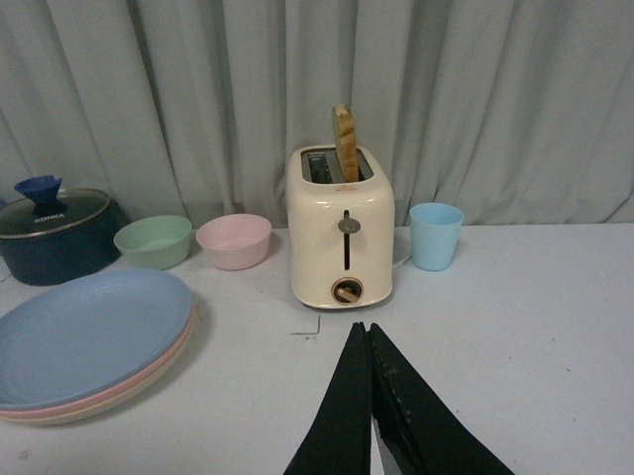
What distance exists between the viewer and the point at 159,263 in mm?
606

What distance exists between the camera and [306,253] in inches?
18.62

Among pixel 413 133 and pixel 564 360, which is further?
pixel 413 133

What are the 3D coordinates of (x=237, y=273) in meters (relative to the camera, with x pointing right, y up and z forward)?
(-0.122, -0.048, 0.601)

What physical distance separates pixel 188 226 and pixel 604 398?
1.967 feet

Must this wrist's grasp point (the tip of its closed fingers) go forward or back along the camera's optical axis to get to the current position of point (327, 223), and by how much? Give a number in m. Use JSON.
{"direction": "forward", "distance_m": 0.346}

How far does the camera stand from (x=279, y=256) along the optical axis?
2.101 ft

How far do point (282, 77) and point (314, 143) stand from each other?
0.351 ft

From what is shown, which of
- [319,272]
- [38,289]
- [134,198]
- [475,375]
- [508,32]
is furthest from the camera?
[134,198]

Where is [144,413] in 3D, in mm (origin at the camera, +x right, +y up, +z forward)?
(-172, -170, 389)

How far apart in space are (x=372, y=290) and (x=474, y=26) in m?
0.37

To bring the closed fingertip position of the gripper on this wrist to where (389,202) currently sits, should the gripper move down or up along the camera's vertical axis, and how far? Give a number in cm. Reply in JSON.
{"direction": "up", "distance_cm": 6.9}

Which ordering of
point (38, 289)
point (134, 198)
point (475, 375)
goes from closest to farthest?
1. point (475, 375)
2. point (38, 289)
3. point (134, 198)

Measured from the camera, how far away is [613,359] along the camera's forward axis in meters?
0.44

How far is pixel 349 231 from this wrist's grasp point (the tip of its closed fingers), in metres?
0.33

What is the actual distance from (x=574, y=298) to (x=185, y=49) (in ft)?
2.09

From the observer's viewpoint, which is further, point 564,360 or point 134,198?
point 134,198

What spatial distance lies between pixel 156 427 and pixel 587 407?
0.42 metres

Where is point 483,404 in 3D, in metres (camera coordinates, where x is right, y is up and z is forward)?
(0.166, -0.162, 0.391)

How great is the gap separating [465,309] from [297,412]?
49.4cm

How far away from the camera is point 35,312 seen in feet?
1.62

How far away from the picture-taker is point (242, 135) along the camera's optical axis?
0.60 metres

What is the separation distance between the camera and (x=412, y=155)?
639 millimetres

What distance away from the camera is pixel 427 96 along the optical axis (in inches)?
23.18

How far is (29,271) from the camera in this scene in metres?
0.57

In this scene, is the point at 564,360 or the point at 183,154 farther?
the point at 183,154

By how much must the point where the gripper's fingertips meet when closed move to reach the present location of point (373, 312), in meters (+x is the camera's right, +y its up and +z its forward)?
(0.066, -0.069, 0.414)
